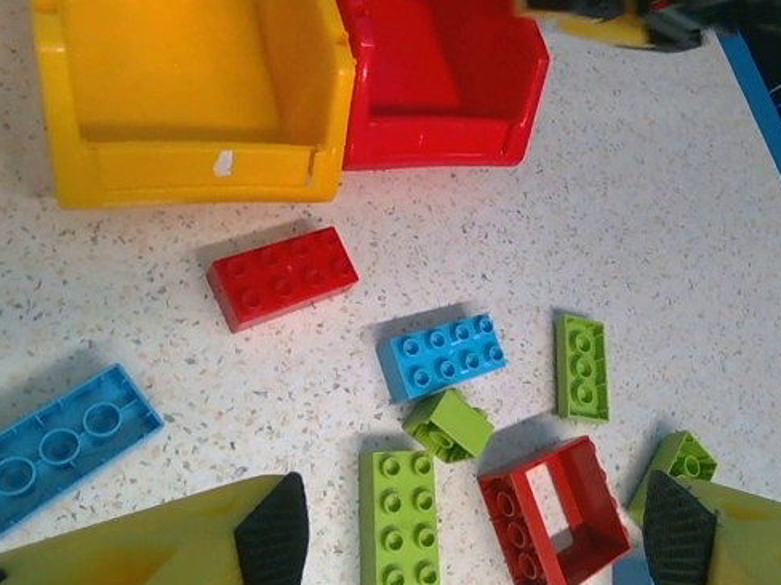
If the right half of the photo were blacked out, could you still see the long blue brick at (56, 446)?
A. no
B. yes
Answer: B
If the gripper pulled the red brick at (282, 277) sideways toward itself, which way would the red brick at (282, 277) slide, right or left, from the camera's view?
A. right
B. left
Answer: A
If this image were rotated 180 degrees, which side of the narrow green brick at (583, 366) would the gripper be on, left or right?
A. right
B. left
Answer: A
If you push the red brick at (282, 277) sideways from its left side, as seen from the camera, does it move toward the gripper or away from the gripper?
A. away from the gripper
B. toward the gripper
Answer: B
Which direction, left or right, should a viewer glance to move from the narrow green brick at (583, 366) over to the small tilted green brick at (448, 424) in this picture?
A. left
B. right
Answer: A
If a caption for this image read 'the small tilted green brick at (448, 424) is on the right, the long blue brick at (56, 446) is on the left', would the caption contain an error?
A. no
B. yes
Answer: A
